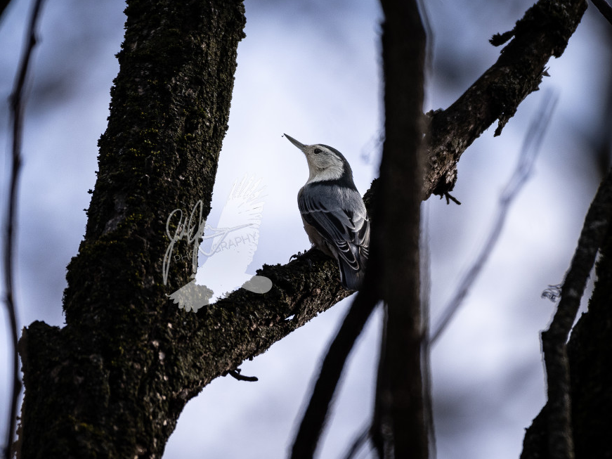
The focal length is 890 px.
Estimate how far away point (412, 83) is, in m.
0.34
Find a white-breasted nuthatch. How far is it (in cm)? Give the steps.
Position in the image: (334, 211)
Endpoints: (314, 145), (356, 289)
Size in pixels = √((356 - 314)² + (289 - 145)²) = 150 px
True size ≈ 12.0 cm
Depth = focal length · true size / size in pixels = 890 · 12.0 / 150 = 71.2 cm
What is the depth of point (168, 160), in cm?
45.0
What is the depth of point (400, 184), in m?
0.34
